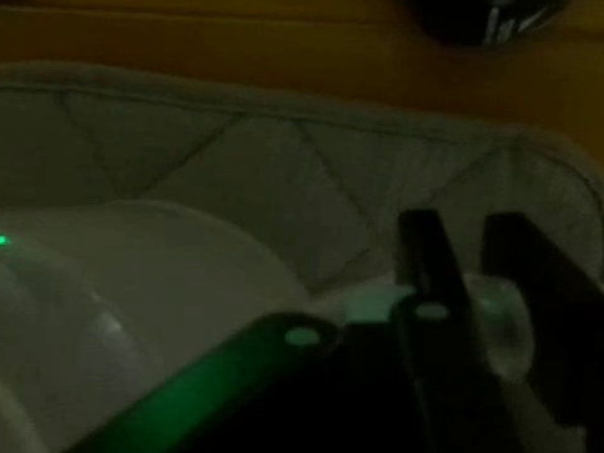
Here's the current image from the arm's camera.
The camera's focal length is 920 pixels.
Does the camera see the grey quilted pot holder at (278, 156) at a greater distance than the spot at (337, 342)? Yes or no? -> yes
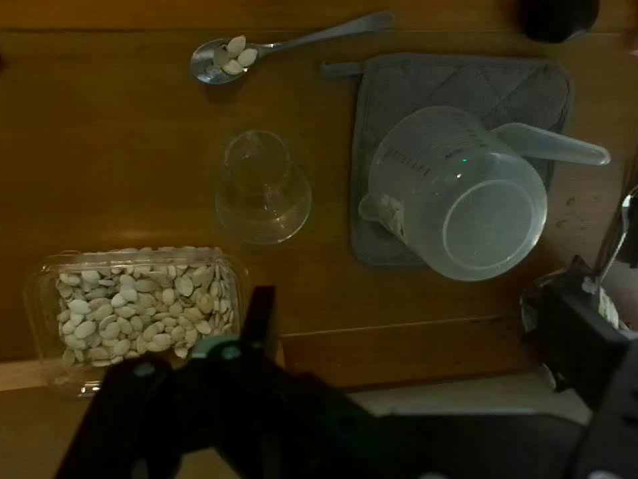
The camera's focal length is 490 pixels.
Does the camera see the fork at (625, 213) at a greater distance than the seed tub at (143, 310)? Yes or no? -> yes
